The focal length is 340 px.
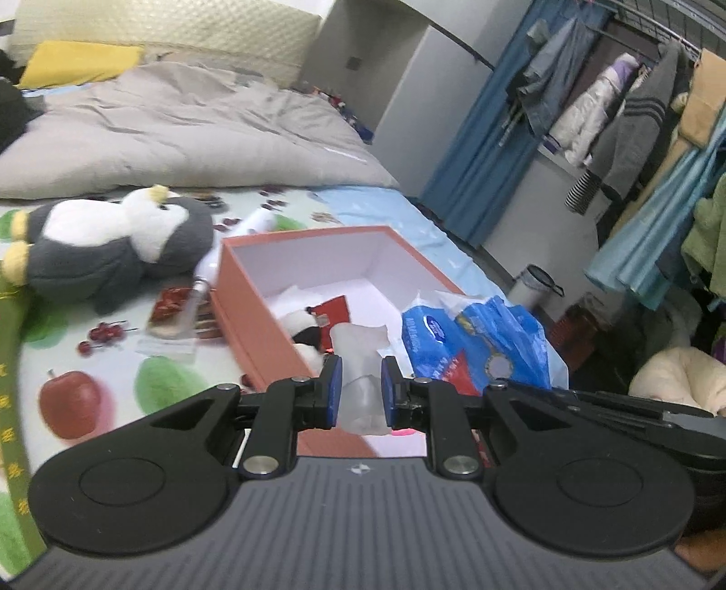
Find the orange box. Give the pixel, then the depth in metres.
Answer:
(254, 300), 0.344 metres

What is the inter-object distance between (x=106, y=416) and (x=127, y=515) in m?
0.342

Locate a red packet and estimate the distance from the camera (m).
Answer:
(334,311), 0.455 m

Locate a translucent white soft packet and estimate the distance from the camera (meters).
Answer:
(361, 363), 0.152 meters

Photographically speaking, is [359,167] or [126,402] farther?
[359,167]

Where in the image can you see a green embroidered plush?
(12, 363)

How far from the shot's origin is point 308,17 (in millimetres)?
1530

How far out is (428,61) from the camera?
1.706 metres

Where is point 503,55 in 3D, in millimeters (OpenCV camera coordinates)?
(1023, -1666, 1882)

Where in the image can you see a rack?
[656,26]

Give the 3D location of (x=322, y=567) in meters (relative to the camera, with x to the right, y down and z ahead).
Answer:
(-0.006, 0.040, 0.036)

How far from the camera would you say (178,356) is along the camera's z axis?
1.215 ft

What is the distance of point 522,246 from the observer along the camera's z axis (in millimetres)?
2279

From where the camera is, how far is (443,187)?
251.8 cm

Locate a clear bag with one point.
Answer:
(175, 313)

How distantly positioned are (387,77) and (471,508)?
2222 mm

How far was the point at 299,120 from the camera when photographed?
1154 millimetres

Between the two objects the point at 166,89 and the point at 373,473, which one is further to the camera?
the point at 166,89

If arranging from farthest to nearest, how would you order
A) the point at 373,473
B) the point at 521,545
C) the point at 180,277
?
the point at 180,277 → the point at 373,473 → the point at 521,545

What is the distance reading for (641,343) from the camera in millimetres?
1157

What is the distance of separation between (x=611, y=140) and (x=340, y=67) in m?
1.731

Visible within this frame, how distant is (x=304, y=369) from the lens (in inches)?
11.64

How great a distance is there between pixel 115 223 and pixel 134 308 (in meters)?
0.119
